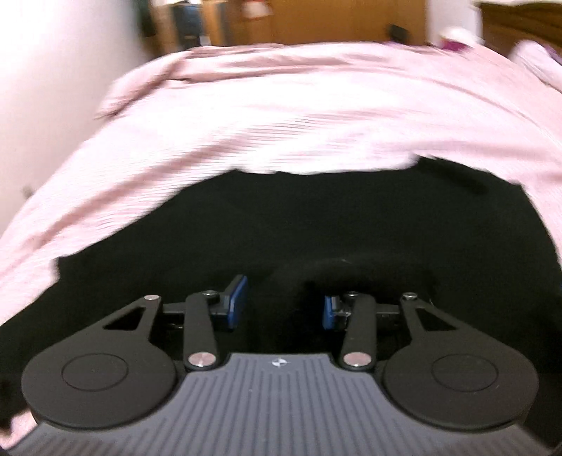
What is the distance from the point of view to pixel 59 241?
0.280 metres

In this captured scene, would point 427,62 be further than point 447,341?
Yes

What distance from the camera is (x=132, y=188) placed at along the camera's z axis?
12.98 inches

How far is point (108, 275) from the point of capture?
21.8 centimetres

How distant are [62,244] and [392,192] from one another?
16.67 inches

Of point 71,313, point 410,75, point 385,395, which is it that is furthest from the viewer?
point 410,75

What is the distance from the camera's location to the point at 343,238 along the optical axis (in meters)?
0.228

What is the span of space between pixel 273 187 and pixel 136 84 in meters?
0.845

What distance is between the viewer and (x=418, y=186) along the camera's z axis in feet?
0.875

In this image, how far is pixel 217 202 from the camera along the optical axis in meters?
0.284

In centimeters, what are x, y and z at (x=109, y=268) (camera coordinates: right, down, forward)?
(-17.3, 4.0, 22.4)

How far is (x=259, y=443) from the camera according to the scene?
0.123 feet

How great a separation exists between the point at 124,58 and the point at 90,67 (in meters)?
0.487

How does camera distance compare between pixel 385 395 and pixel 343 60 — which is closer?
pixel 385 395

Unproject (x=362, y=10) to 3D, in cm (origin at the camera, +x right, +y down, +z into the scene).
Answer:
(78.1, -213.9, 186.1)

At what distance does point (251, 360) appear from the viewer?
62 mm

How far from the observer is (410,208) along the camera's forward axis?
0.799ft

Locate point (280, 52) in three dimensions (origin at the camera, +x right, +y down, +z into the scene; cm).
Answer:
(-0.6, -62.5, 79.2)

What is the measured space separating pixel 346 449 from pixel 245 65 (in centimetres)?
95.3

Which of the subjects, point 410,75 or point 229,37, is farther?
point 229,37

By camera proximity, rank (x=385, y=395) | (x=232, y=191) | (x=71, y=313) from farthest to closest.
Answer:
(x=232, y=191)
(x=71, y=313)
(x=385, y=395)

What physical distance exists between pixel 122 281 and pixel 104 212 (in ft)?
0.498

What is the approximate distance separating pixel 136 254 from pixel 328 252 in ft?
0.604
